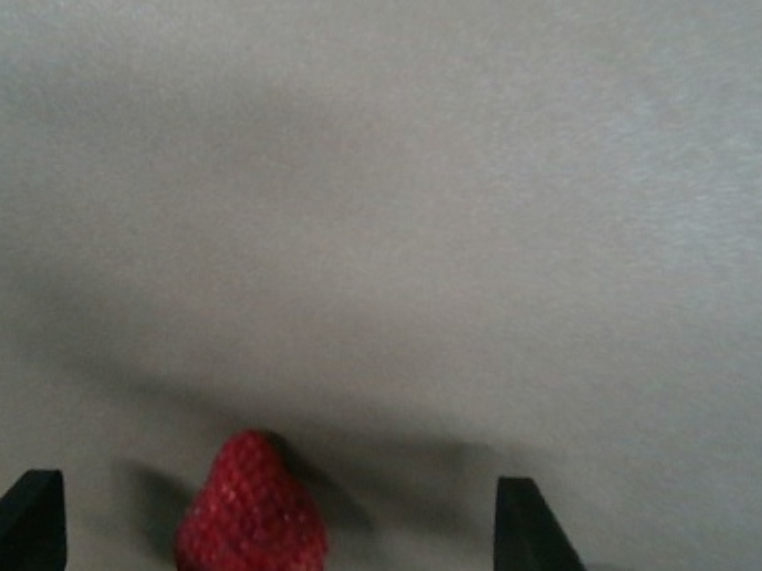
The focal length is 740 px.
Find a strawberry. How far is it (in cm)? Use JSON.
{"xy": [252, 534], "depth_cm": 14.2}
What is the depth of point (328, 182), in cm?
14.9
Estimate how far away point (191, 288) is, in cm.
15.4
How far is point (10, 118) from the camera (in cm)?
15.2
